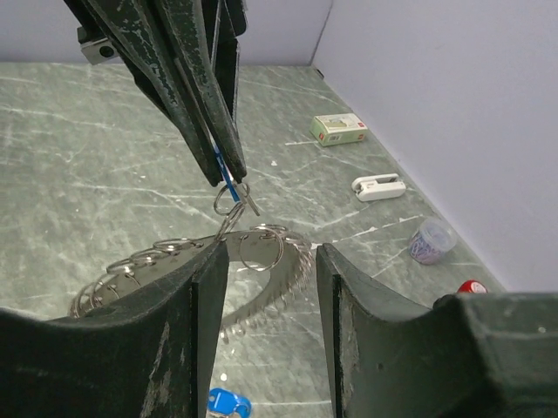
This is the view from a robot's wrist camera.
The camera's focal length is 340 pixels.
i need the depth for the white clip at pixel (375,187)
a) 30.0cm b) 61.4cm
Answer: b
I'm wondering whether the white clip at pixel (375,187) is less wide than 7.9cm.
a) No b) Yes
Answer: b
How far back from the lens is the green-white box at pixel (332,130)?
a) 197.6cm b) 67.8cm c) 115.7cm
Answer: b
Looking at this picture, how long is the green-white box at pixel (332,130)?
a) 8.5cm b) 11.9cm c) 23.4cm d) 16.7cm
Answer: b
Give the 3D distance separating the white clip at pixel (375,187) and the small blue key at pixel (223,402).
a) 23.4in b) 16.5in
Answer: b
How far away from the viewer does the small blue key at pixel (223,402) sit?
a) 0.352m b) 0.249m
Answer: a
